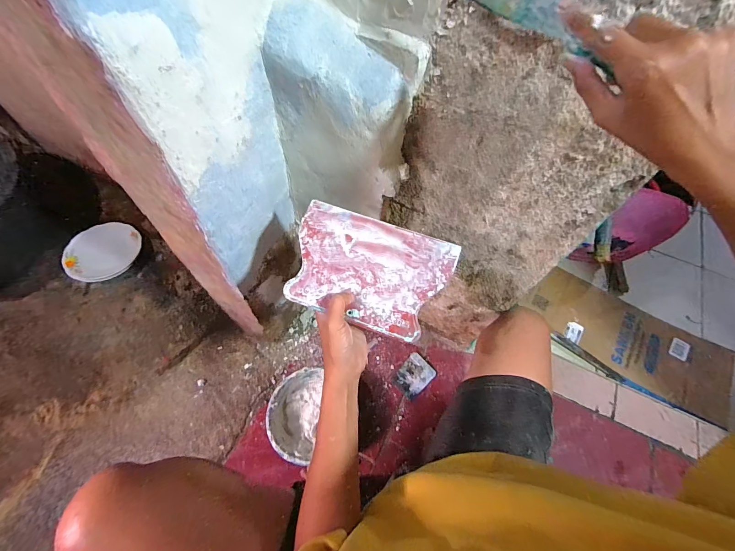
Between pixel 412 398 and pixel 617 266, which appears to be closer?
pixel 412 398

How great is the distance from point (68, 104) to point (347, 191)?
33.2 cm

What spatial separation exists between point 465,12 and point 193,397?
87.6 centimetres

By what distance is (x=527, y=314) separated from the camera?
0.647m

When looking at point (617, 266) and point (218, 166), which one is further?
point (617, 266)

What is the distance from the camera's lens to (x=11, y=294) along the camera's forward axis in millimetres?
900

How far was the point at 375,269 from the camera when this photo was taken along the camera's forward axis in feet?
1.401

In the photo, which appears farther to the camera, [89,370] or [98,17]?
[89,370]

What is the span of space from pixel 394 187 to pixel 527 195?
181mm

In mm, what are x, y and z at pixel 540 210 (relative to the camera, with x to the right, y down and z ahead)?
(239, -89, 455)

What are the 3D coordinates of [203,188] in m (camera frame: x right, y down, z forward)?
(-0.193, -0.103, 0.388)

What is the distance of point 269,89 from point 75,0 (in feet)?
0.717

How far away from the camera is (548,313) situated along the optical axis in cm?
110.2

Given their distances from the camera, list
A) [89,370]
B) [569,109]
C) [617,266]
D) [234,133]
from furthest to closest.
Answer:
[617,266], [89,370], [234,133], [569,109]

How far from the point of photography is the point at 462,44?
34.1 centimetres

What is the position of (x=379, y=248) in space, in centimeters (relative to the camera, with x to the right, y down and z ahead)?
(1.6, -3.6, 43.6)

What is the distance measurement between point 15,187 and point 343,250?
3.530 feet

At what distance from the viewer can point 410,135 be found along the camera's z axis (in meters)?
0.451

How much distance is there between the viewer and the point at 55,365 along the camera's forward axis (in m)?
0.832

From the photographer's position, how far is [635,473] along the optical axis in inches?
29.05

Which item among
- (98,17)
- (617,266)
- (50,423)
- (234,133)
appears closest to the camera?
(98,17)

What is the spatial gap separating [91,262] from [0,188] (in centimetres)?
27.2

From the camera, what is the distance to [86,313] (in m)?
0.924
